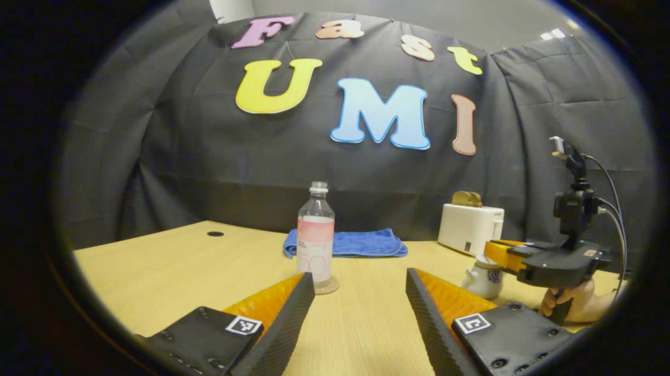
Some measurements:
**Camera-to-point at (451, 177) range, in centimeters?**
70.0 cm

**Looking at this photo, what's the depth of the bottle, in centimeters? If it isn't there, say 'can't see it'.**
31.4 cm

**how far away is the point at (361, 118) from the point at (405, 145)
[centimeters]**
20.4 cm

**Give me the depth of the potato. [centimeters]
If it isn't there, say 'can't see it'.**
can't see it

